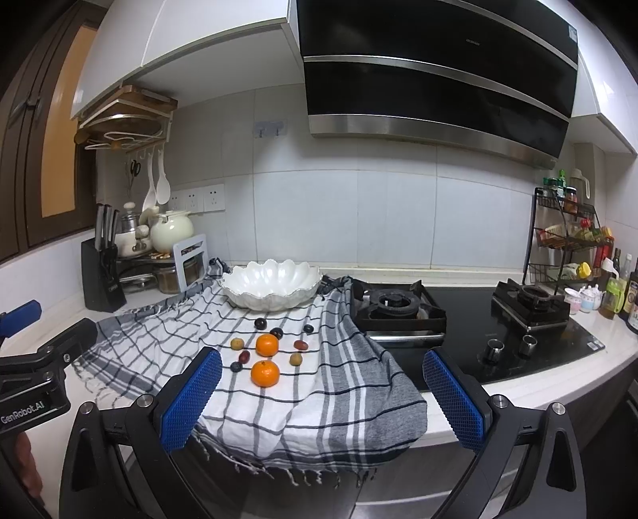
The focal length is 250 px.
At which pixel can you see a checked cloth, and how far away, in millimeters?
(319, 383), 352 millimeters

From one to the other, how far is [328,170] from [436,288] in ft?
1.63

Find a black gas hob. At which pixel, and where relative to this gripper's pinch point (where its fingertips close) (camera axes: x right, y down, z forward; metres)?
(459, 319), offset (0.332, 0.074, 0.399)

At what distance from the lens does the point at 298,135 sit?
0.67 meters

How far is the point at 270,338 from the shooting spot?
0.43 m

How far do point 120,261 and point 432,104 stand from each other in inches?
42.67

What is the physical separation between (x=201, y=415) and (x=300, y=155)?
711 millimetres

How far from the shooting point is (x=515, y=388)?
0.967 ft

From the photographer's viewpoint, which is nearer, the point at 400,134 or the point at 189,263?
the point at 400,134

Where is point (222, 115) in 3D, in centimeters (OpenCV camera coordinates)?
(-34.1, -54.0, 65.5)

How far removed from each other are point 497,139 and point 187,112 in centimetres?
103.9

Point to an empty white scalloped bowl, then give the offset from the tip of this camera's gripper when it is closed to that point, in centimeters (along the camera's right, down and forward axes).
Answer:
(272,284), offset (-15.5, -0.5, 61.5)

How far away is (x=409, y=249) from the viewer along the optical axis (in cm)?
76.5

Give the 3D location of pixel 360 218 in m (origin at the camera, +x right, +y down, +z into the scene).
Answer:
(0.116, -0.172, 0.746)

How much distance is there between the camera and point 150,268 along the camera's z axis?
2.417ft

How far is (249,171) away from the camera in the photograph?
720 mm

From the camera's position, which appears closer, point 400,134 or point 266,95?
point 400,134

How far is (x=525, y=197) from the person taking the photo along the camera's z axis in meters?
0.65

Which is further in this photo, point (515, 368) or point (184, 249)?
point (184, 249)

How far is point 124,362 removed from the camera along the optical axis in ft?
1.17

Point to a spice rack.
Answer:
(570,240)
